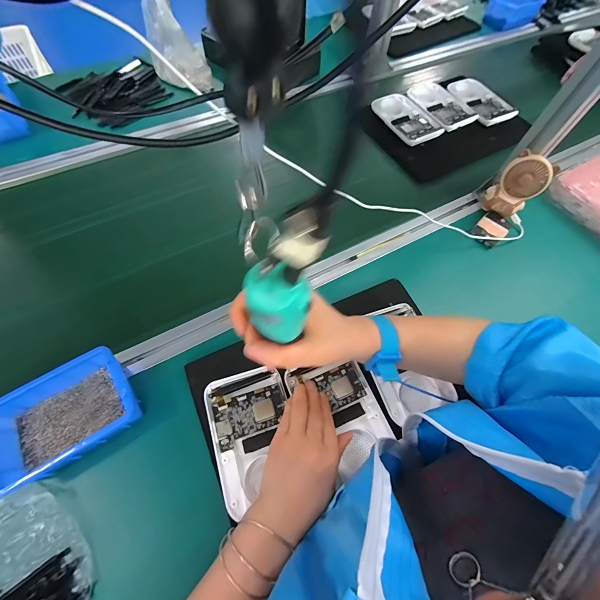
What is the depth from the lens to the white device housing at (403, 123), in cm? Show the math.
Edge pixels: (380, 97), (430, 140)
Real span across the view ~ 14.2 cm
Span in the image = sqrt((430 - 380)**2 + (140 - 97)**2) = 66 px
Focal length ~ 300 px
Distance = focal length * real span / span in the image = 300 * 14.2 / 66 = 64.5 cm
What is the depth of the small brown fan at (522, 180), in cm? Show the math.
Edge pixels: (484, 209), (548, 160)
Real span across the view ~ 13.8 cm
Span in the image = sqrt((548 - 484)**2 + (209 - 160)**2) = 81 px
Distance = focal length * real span / span in the image = 300 * 13.8 / 81 = 51.1 cm
